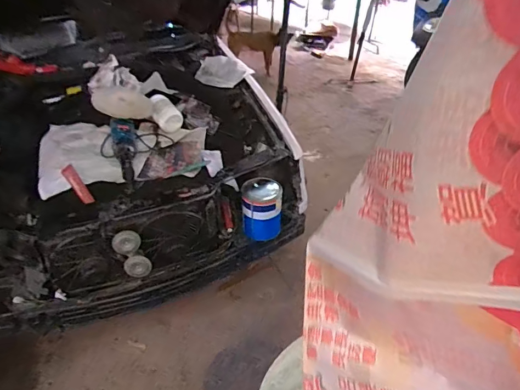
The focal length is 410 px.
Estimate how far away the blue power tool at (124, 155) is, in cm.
155.0
